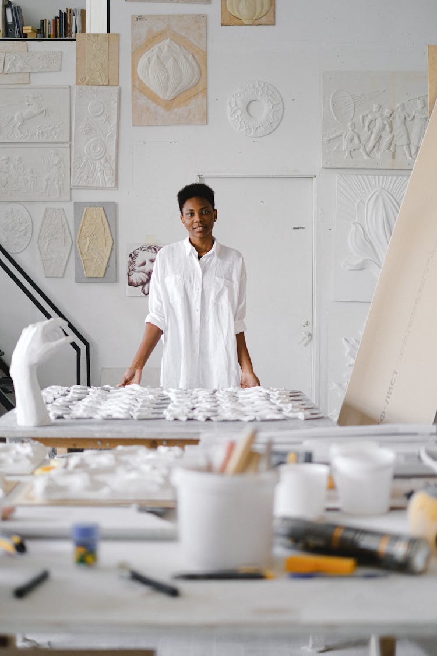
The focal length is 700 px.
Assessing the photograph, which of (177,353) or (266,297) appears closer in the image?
(177,353)

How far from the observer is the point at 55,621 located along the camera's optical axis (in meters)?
0.84

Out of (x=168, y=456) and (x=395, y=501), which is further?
(x=168, y=456)

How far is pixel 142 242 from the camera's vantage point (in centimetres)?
524

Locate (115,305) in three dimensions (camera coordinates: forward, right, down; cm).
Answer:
(527, -77, -17)

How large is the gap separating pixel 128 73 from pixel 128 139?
1.63 ft

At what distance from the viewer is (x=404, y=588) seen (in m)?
0.93

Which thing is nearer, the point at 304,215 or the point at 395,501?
the point at 395,501

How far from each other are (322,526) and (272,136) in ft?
14.8

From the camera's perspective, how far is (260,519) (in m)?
1.00

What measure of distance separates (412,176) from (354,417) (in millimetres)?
862

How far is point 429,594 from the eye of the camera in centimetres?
92

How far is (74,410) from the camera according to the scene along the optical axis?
2307 millimetres

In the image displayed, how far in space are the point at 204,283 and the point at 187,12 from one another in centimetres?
271

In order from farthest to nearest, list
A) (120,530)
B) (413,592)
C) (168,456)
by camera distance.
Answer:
(168,456) > (120,530) > (413,592)

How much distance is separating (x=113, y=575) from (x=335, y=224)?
4.50m

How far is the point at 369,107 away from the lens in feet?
17.0

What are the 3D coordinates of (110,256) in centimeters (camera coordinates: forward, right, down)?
(523, -81, -54)

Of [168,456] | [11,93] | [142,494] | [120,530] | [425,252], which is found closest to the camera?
[120,530]

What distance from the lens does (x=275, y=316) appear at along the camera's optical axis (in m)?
5.30

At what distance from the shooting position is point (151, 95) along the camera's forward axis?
5195mm

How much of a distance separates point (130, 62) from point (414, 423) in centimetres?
398

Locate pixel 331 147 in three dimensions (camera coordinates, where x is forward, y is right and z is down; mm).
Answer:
(5184, 836, -1339)
